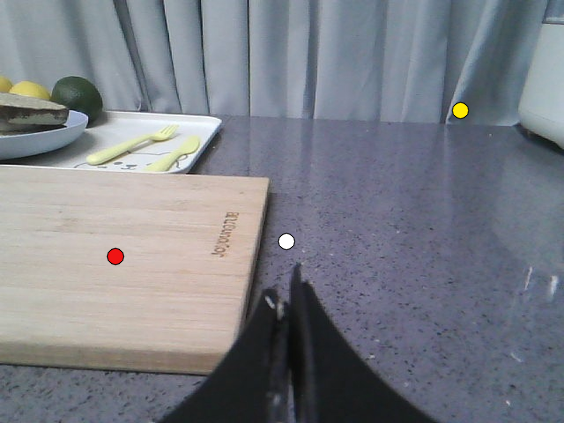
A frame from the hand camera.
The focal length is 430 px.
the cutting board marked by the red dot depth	0.285m
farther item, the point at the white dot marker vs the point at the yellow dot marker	the point at the yellow dot marker
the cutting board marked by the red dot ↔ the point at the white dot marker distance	0.128m
